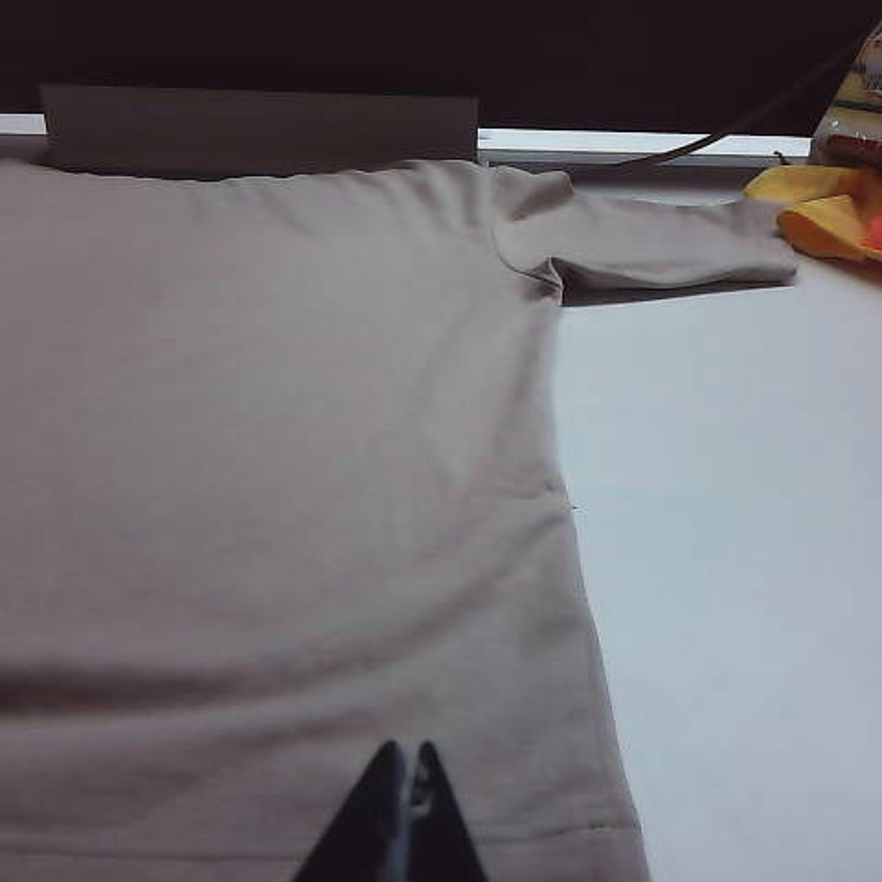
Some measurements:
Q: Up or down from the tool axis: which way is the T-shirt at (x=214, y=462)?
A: down
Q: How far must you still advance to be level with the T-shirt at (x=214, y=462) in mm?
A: 243 millimeters
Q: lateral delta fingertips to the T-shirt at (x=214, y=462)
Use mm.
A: 113 millimeters to the left
